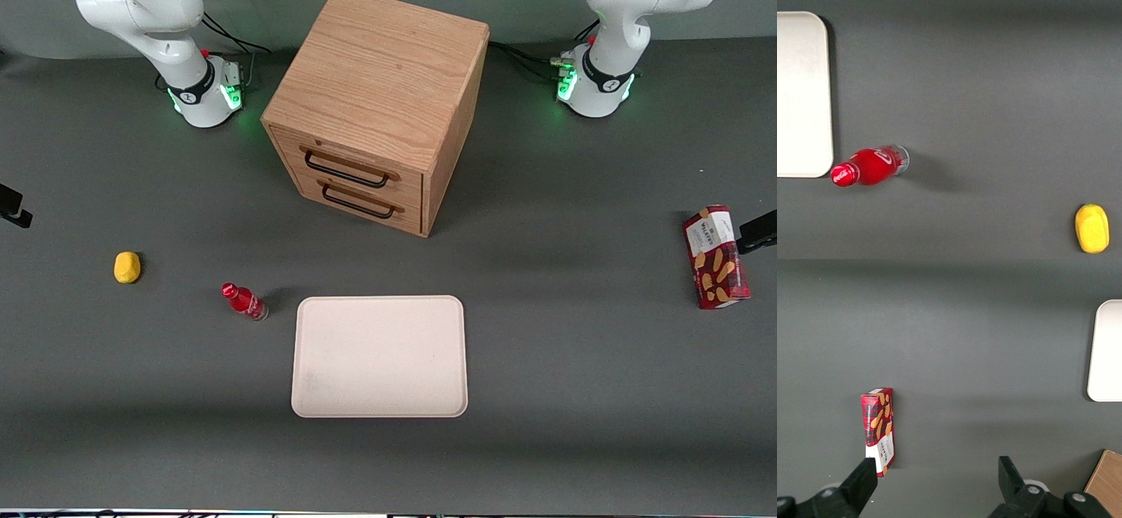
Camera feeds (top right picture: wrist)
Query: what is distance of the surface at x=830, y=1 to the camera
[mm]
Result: Roughly 663 millimetres.
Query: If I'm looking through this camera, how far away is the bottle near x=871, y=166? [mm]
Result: 517 millimetres, roughly.
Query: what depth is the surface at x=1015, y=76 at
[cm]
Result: Depth: 61.3 centimetres.
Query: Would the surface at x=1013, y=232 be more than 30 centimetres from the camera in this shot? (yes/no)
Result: Yes
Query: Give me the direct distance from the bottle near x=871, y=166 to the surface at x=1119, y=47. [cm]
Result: That's roughly 41.5 centimetres.
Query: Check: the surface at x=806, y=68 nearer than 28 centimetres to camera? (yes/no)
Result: No
